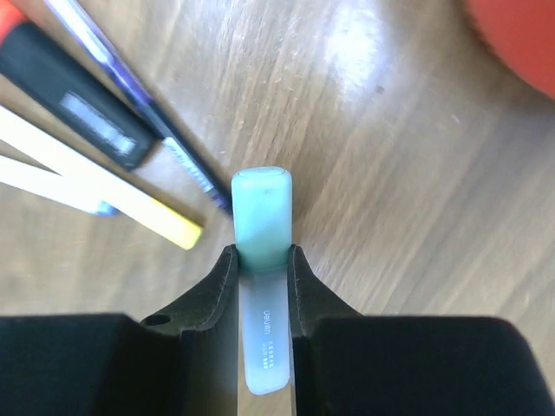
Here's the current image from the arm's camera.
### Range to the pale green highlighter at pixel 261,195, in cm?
The depth is 12.6 centimeters.

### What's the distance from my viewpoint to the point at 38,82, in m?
The depth is 0.145 meters.

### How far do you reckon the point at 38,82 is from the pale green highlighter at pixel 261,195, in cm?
Approximately 11.1 centimeters.

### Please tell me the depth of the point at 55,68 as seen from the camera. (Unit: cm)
Somewhere near 14.4 centimeters.

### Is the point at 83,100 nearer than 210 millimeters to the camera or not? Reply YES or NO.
YES.

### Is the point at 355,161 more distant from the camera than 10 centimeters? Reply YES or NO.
YES.

